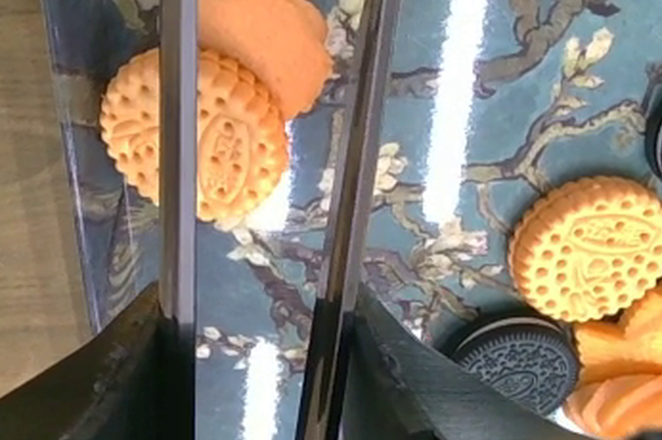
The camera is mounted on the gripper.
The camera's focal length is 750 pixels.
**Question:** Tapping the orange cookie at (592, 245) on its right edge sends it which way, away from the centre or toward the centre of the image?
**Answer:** Toward the centre

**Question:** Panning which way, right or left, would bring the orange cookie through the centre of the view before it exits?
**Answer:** Right

